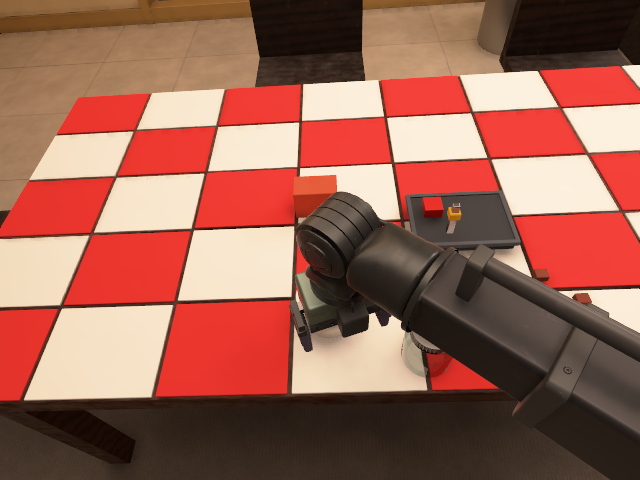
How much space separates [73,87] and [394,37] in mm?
2244

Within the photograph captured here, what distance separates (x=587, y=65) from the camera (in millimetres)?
1788

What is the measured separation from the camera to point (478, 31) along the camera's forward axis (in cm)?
289.8

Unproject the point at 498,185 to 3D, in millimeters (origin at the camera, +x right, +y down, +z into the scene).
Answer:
(443, -135, 1054)

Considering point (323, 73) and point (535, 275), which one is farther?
point (323, 73)

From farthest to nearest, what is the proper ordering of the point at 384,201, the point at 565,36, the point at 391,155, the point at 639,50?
the point at 639,50
the point at 565,36
the point at 391,155
the point at 384,201

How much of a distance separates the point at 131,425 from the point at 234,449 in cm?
37.9

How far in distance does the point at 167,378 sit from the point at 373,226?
23.12 inches

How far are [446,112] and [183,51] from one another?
2506mm

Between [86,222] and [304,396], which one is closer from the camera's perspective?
[304,396]

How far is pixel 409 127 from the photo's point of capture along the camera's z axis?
1.21 meters

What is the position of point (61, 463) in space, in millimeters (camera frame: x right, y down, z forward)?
(-857, 741, 1407)

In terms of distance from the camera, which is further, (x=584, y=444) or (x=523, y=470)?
(x=523, y=470)

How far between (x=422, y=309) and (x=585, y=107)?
1187 mm

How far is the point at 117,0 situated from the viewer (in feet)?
10.75

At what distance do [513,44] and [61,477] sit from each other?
7.760 ft

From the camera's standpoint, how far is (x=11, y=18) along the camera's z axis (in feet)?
11.02

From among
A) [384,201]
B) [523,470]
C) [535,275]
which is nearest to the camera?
[535,275]

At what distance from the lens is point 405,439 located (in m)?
1.39

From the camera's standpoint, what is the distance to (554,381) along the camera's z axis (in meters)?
0.28

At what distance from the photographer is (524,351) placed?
0.984 feet

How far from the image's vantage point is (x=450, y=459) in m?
1.34

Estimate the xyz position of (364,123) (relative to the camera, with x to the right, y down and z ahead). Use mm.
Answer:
(129, -337, 1229)
